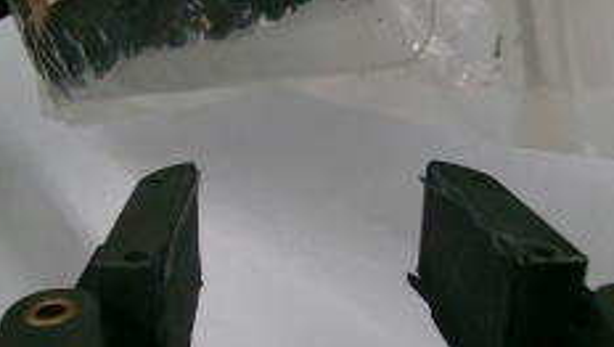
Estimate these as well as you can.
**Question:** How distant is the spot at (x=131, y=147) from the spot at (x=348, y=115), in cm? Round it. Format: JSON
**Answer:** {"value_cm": 12}

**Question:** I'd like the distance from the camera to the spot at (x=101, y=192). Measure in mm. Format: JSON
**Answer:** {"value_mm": 299}

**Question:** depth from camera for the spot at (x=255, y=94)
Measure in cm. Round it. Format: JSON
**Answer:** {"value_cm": 34}

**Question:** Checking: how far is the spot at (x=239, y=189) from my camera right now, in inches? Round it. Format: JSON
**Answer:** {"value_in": 11}

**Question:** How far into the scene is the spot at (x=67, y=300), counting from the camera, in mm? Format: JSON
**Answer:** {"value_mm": 67}

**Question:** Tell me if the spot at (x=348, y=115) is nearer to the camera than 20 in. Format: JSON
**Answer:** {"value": true}

